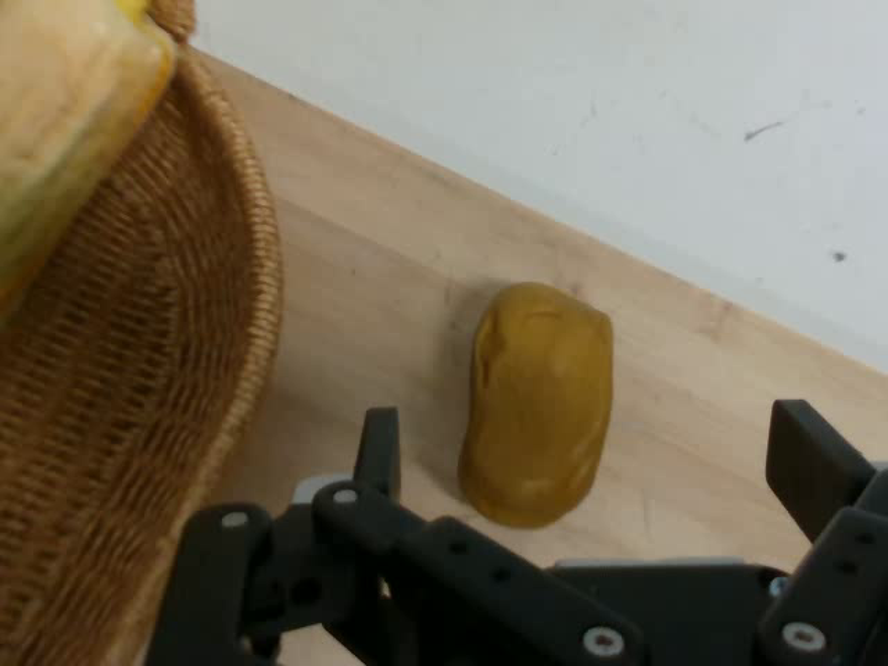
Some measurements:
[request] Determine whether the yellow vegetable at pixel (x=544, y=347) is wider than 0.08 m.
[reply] no
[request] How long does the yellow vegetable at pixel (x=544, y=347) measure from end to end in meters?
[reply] 0.090
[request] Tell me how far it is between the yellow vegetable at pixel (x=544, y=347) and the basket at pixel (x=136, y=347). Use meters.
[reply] 0.158
